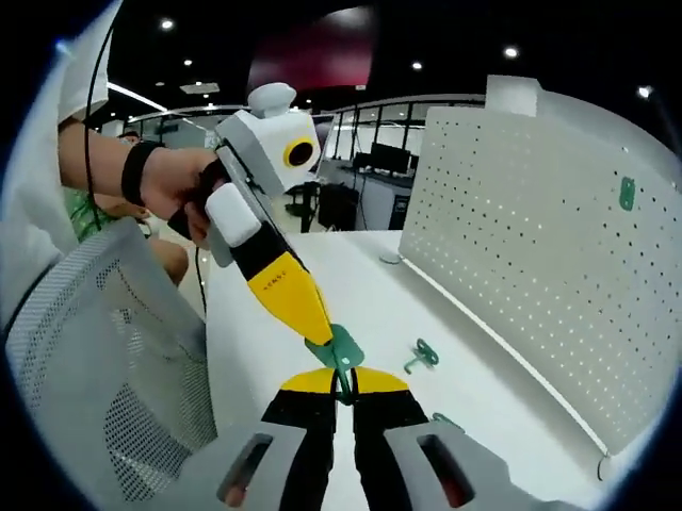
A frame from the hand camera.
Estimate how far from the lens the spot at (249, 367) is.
22.1 centimetres.
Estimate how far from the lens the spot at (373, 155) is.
264.8 centimetres.
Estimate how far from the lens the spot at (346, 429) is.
17.6 centimetres.
